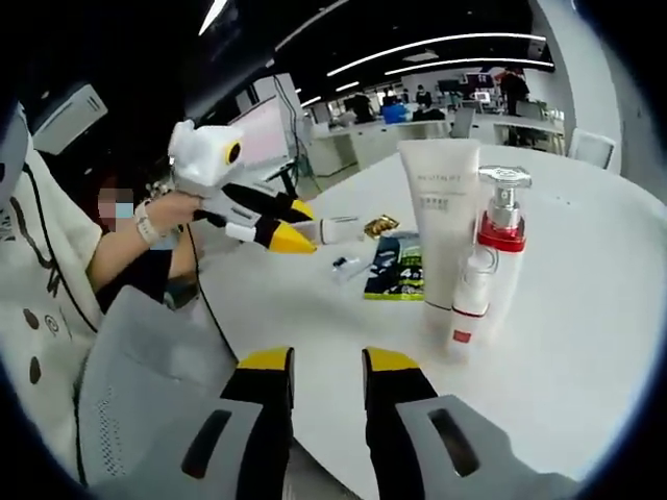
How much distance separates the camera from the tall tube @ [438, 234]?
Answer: 0.157 meters
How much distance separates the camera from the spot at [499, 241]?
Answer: 0.115 meters
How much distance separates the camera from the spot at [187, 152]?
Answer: 0.165 meters
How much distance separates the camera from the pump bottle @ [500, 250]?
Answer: 0.116 meters
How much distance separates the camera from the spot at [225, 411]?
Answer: 0.049 meters
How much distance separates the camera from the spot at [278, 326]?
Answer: 0.292 meters
